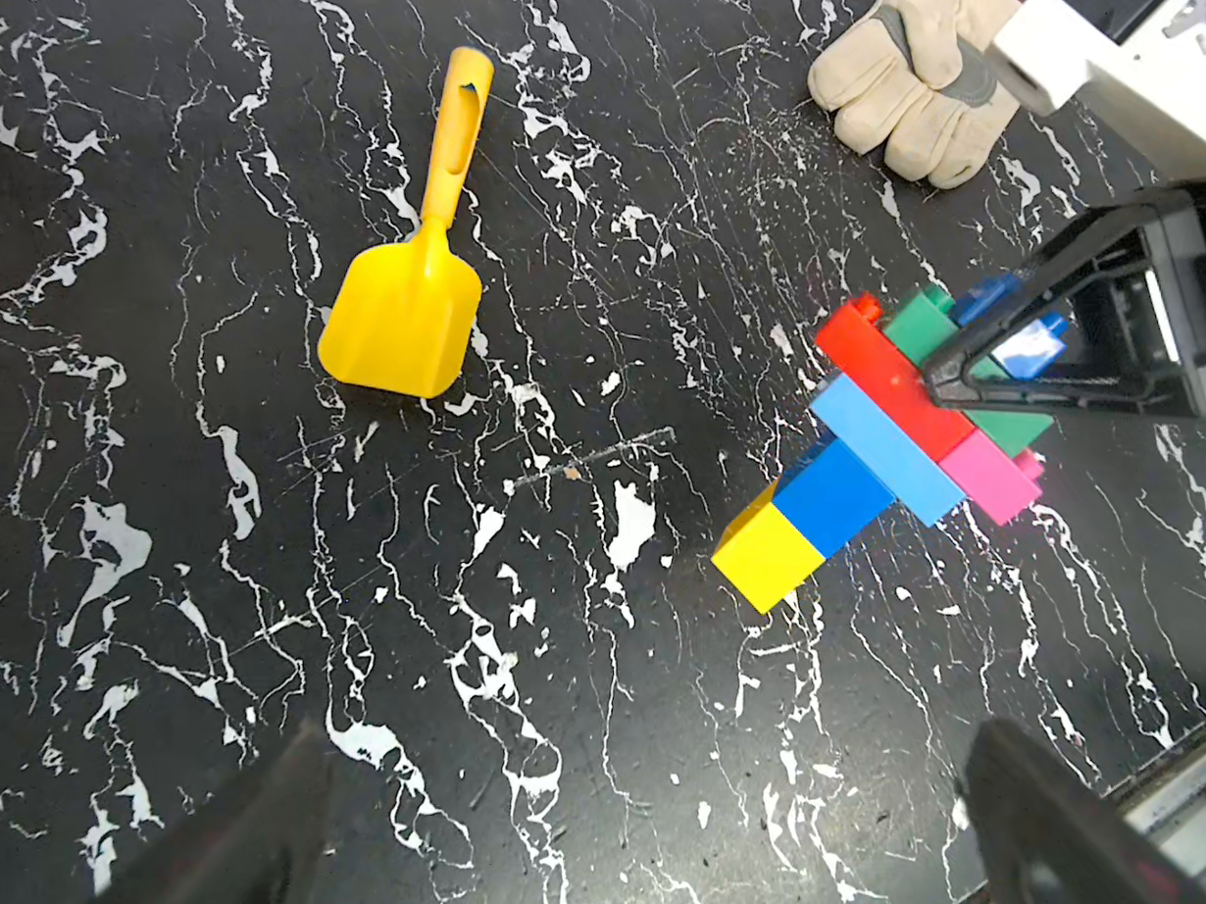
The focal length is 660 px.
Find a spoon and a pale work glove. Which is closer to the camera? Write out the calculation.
Spoon: at (406, 307), depth ~ 33.2 cm
Pale work glove: at (905, 88), depth ~ 48.3 cm
Comparison: 33.2 < 48.3
Closer: spoon
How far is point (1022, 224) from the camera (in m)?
0.486
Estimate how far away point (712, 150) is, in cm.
43.9
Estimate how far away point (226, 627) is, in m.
0.290
